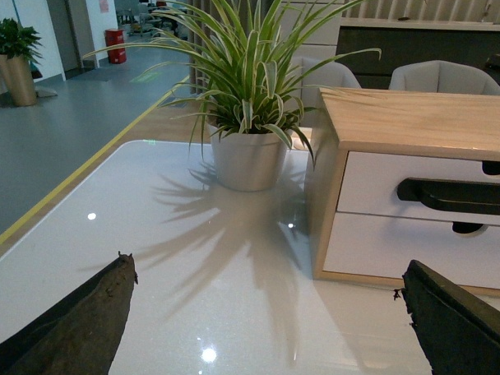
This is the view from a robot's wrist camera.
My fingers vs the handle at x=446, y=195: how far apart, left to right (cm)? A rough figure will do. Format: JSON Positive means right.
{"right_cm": 22}
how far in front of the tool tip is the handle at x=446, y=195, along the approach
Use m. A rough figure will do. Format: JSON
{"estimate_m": 0.23}
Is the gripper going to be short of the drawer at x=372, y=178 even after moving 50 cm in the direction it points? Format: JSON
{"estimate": false}
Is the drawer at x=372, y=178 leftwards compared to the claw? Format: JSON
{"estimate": false}
